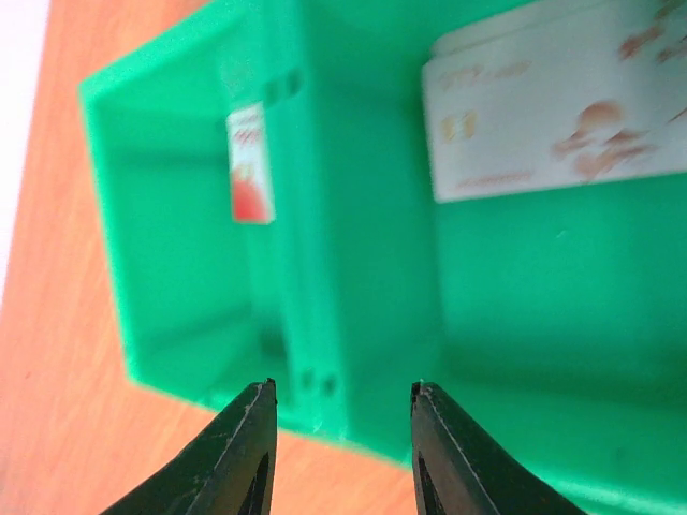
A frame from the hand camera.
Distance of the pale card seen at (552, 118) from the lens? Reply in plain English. In this image, the depth of the pale card seen at (552, 118) is roughly 13.9 cm.
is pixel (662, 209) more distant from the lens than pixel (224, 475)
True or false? true
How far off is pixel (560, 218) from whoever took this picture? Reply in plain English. Along the camera's viewing axis, pixel (560, 218) is 15.2 cm out.
